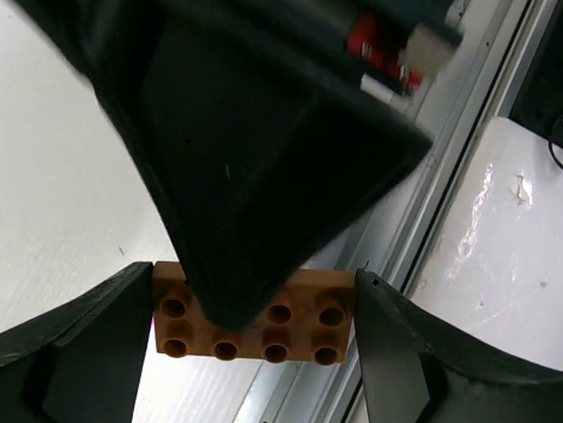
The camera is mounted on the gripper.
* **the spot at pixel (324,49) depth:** 9.3 cm
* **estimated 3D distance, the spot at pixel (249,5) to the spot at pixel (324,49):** 1.7 cm
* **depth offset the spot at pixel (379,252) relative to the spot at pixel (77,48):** 23.7 cm
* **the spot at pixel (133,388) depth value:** 12.5 cm
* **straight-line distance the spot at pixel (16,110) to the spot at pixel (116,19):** 24.6 cm
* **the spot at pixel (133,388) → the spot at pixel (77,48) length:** 8.8 cm
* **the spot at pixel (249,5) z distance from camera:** 8.6 cm
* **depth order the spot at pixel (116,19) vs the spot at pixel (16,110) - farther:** the spot at pixel (16,110)
